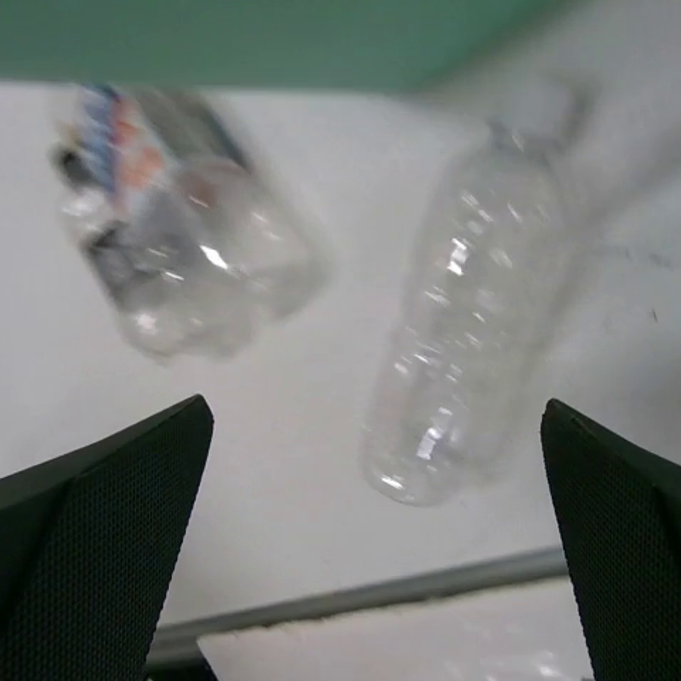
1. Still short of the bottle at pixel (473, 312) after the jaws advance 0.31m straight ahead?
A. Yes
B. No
B. No
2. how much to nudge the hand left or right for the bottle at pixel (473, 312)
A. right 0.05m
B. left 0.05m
A. right 0.05m
